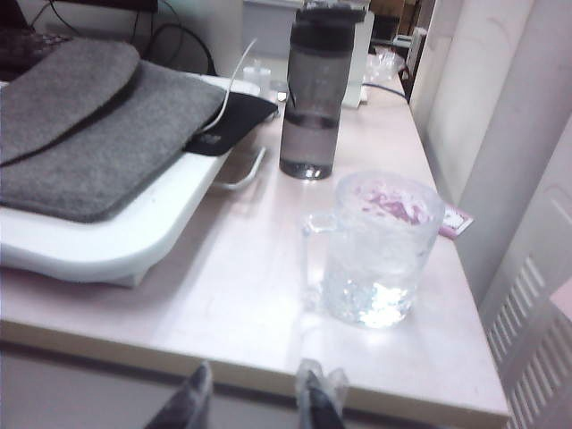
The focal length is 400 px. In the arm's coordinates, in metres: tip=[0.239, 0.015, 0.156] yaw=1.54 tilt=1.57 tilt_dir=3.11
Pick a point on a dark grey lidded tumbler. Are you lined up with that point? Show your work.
Dark grey lidded tumbler: pixel (313, 94)
Where the gripper would land if lowered straight down: below the image
Offset right in the image ~ 0.027 m
Offset up in the image ~ 0.409 m
Image right, in the arm's axes = (cos(yaw), sin(yaw)) = (cos(1.54), sin(1.54)) = (0.031, 1.000)
Image up, in the arm's axes = (-sin(yaw), cos(yaw)) = (-1.000, 0.031)
Move = offset right * image right + offset up * image up = 0.027 * (0.031, 1.000) + 0.409 * (-1.000, 0.031) = (-0.408, 0.040) m
Goal = tip + move = (0.239, 0.015) + (-0.408, 0.040) = (-0.169, 0.055) m
Length of the move = sqrt((-0.408)**2 + 0.040**2) = 0.410 m
Lined up (within 0.02 m)? 0.410 >= 0.02, so no
